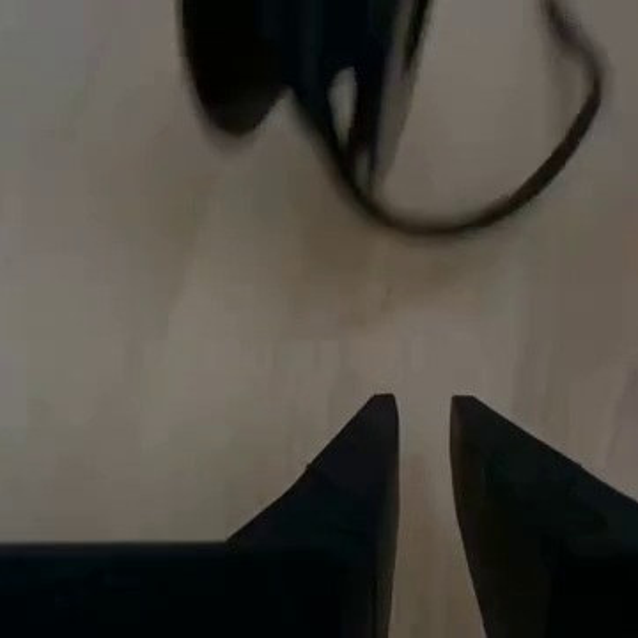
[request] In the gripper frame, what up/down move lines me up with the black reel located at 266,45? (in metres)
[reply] 0.068 metres up
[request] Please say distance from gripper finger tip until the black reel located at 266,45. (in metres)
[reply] 0.076 metres
